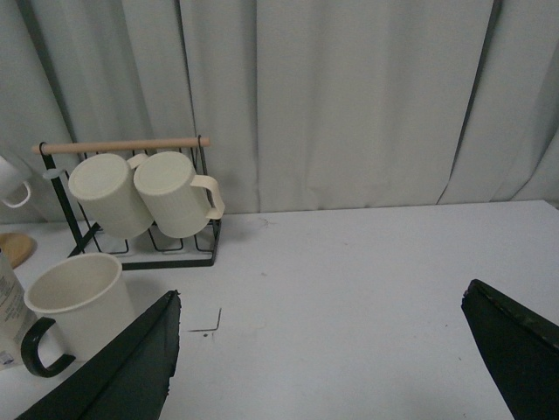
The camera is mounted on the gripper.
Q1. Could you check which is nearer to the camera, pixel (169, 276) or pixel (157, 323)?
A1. pixel (157, 323)

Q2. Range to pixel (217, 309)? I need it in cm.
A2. about 44.7 centimeters

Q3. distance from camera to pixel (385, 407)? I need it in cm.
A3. about 33.2 centimeters

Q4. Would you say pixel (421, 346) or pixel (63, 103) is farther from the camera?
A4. pixel (63, 103)

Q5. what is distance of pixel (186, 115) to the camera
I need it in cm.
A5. about 52.3 centimeters

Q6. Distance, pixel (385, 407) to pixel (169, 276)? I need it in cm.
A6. about 32.6 centimeters

